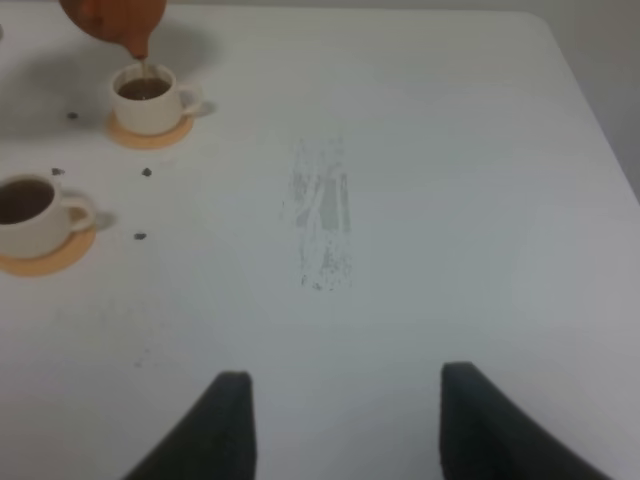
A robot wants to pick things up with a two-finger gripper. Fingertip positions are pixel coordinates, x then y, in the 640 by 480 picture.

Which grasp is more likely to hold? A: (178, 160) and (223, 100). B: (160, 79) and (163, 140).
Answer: B

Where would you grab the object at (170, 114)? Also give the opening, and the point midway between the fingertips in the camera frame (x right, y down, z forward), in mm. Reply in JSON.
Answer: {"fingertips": [[106, 95], [177, 132]], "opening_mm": 84, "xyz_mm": [-155, -109, 525]}

